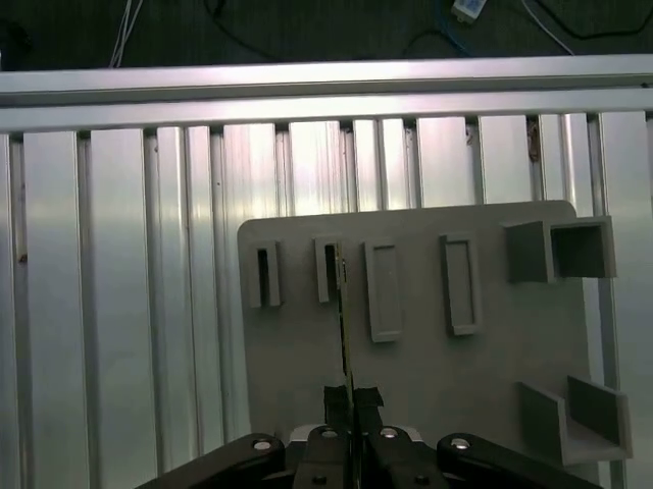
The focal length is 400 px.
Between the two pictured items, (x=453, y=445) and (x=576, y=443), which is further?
(x=576, y=443)

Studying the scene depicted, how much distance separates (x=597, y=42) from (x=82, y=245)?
1.441 meters

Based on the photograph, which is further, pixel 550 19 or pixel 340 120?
pixel 550 19

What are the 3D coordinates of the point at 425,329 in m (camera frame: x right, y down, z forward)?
(0.059, 0.047, 0.238)

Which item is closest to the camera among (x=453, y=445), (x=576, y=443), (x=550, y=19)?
(x=453, y=445)

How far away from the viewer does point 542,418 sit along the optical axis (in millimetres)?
219

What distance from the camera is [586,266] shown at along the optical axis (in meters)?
0.223

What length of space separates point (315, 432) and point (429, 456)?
3.3 centimetres

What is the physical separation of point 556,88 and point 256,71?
19.4cm

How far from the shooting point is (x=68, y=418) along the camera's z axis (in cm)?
23.7

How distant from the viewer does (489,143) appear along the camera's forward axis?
0.833ft

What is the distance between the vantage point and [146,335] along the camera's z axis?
24.0cm

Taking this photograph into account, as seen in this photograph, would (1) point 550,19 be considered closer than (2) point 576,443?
No

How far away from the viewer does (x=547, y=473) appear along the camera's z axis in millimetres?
94

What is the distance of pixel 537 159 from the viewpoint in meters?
0.260

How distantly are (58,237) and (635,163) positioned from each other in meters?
0.365

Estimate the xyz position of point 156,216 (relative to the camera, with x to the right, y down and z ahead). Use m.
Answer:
(-0.104, -0.020, 0.245)

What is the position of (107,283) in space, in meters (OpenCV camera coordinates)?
(-0.131, 0.021, 0.241)

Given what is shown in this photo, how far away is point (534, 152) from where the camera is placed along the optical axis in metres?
0.261

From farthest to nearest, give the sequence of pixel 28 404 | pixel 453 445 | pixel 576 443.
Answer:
pixel 28 404 > pixel 576 443 > pixel 453 445

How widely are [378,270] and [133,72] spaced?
190 millimetres

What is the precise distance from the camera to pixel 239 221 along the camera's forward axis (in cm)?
24.6

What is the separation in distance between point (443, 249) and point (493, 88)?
0.374 feet
